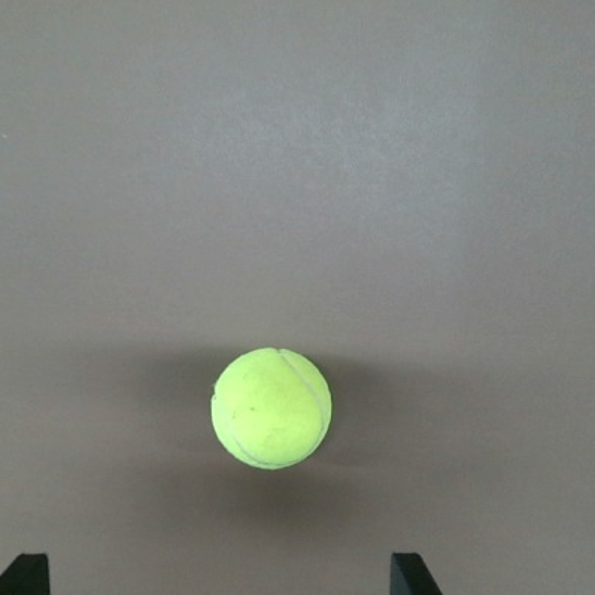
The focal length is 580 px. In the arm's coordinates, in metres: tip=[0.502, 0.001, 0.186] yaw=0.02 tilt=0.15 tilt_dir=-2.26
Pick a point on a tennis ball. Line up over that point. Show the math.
Tennis ball: pixel (272, 406)
Going straight down, the gripper lands at: (263, 413)
Offset right in the image ≈ 0.005 m
Offset up in the image ≈ 0.003 m
Image right, in the arm's axes = (cos(yaw), sin(yaw)) = (cos(0.02), sin(0.02)) = (1.000, 0.020)
Image up, in the arm's axes = (-sin(yaw), cos(yaw)) = (-0.020, 1.000)
Move = offset right * image right + offset up * image up = 0.005 * (1.000, 0.020) + 0.003 * (-0.020, 1.000) = (0.005, 0.003) m
Goal = tip + move = (0.502, 0.001) + (0.005, 0.003) = (0.507, 0.004) m
Length of the move = sqrt(0.005^2 + 0.003^2) = 0.006 m
Lined up before moving (within 0.02 m)? 0.006 < 0.02, so yes
